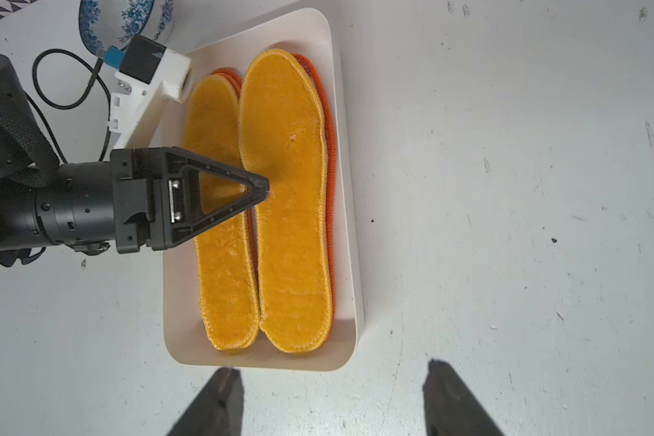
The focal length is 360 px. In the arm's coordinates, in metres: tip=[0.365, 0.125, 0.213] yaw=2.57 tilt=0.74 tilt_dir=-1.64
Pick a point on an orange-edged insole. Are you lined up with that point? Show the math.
Orange-edged insole: pixel (330, 147)
Going straight down, the gripper lands at: (414, 287)
Gap right in the image: about -0.063 m
Gap up in the image: about 0.104 m
Image right, in the arm's axes = (cos(yaw), sin(yaw)) = (cos(2.57), sin(2.57)) = (-0.841, 0.541)
Image up, in the arm's axes = (-sin(yaw), cos(yaw)) = (-0.541, -0.841)
Move = gap right * image right + gap up * image up = -0.063 * (-0.841, 0.541) + 0.104 * (-0.541, -0.841) = (-0.003, -0.122) m
Target = tip + move = (0.365, 0.125) + (-0.003, -0.122) = (0.362, 0.003) m
Length of the move = sqrt((-0.003)^2 + (-0.122)^2) = 0.122 m
Lined up (within 0.02 m)? 0.122 >= 0.02, so no
